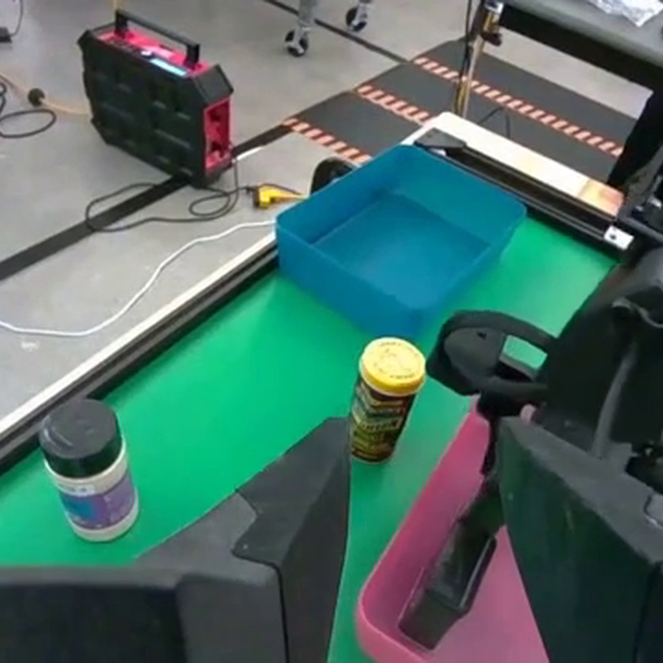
A gripper closing on the yellow-capped jar needs an opening of about 4.5 centimeters.
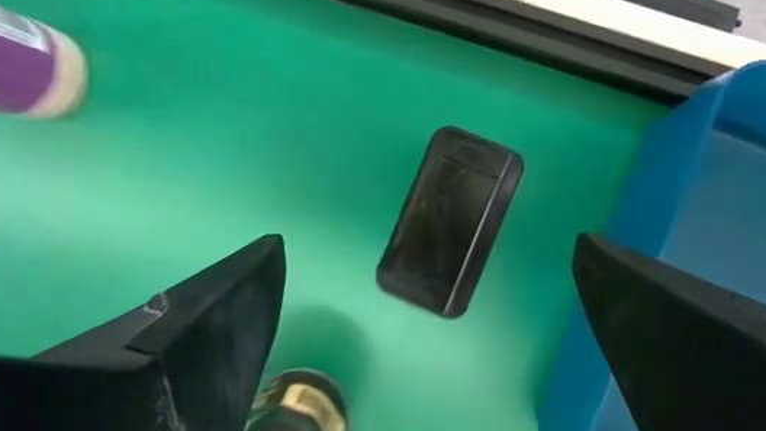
A gripper closing on the black tin needs an opening of about 3.1 centimeters.
